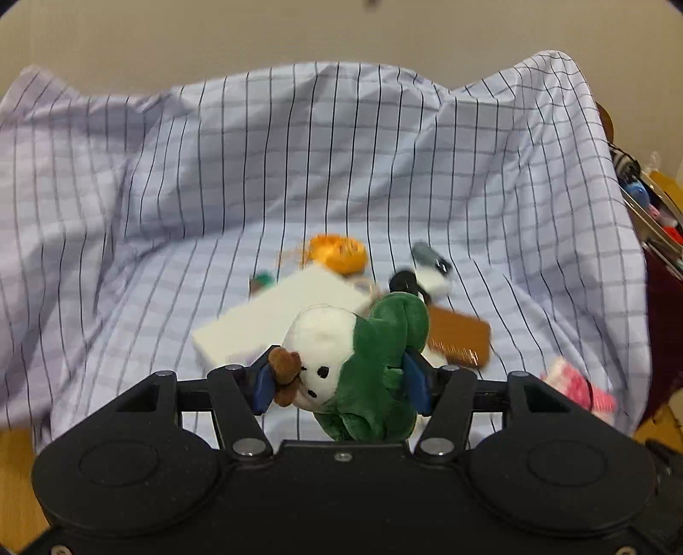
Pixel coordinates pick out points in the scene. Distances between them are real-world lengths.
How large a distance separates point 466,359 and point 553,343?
0.474 feet

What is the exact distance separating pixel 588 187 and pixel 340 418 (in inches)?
18.07

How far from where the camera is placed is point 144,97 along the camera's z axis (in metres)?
0.371

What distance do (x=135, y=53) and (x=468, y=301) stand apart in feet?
2.142

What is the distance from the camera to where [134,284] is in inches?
14.83

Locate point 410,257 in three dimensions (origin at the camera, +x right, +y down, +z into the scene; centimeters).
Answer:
(10.4, -3.3, 50.2)

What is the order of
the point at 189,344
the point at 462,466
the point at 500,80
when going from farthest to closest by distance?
1. the point at 500,80
2. the point at 189,344
3. the point at 462,466

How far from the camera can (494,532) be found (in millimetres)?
35

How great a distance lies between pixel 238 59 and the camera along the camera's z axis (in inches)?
15.08

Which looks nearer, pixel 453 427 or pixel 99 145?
pixel 453 427

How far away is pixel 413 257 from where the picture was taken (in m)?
0.501

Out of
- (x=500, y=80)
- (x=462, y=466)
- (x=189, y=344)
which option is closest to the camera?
(x=462, y=466)

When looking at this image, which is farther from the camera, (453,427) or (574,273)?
(574,273)

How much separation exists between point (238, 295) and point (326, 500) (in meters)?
0.383

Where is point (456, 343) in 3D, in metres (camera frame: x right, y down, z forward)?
(0.131, 0.076, 0.355)

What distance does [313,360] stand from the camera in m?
0.131

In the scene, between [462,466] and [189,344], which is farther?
[189,344]

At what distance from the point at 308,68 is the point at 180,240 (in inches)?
13.28

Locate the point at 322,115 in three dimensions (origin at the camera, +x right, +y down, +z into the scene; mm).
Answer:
(-33, -246, 437)

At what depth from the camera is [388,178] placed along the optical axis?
1.569 ft

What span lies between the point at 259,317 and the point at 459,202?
37.2cm

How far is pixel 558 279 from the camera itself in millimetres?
390

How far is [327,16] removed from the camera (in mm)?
367
